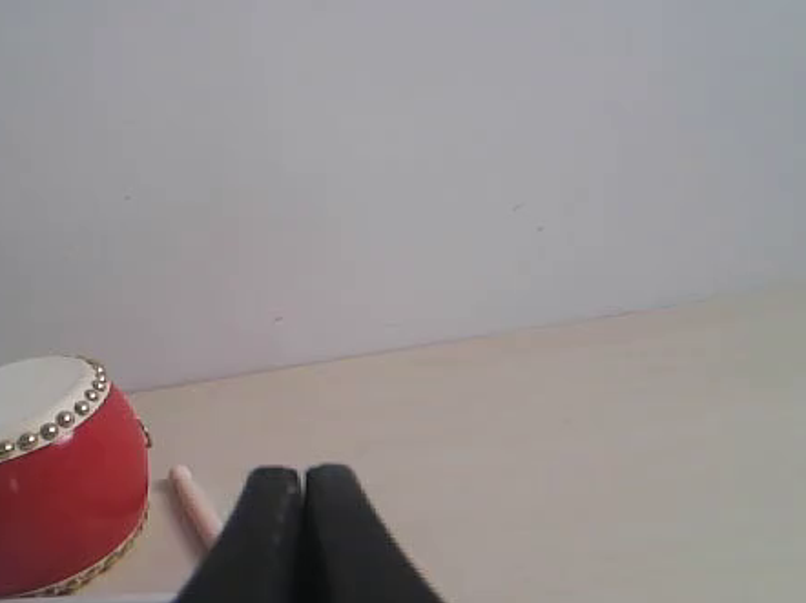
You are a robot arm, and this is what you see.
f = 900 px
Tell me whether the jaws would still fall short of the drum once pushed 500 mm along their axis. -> No.
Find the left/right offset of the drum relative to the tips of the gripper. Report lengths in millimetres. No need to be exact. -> 147 mm to the left.
